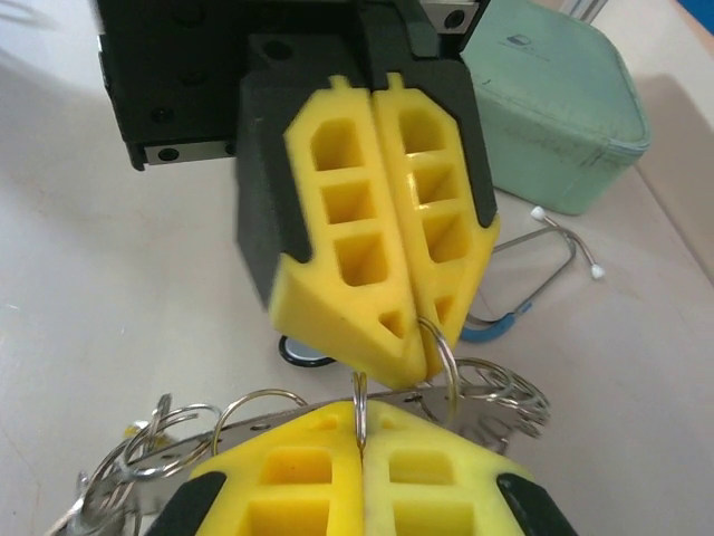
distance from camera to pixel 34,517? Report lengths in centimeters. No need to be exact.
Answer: 19 cm.
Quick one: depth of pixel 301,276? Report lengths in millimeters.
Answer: 83 mm.
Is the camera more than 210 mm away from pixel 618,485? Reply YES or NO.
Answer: YES.
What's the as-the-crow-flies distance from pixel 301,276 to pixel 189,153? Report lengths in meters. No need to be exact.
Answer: 0.07 m.
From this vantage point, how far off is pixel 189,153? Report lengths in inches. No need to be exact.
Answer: 5 in.
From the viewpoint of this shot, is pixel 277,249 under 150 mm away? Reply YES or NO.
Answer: YES.
